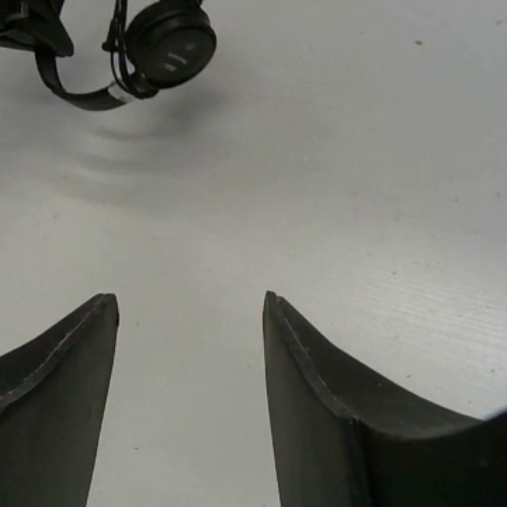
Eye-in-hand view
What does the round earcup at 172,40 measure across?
6.5cm
